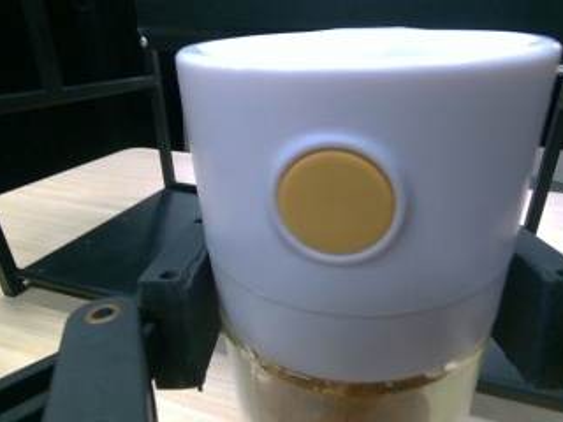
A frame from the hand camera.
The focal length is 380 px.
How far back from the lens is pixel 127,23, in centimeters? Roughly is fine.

about 147 centimeters

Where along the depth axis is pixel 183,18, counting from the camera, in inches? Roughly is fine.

about 13 inches

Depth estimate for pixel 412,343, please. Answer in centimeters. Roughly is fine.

about 6 centimeters

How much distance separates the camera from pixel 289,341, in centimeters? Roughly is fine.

about 7 centimeters

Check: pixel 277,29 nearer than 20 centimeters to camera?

no

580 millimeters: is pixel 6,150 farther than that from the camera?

yes

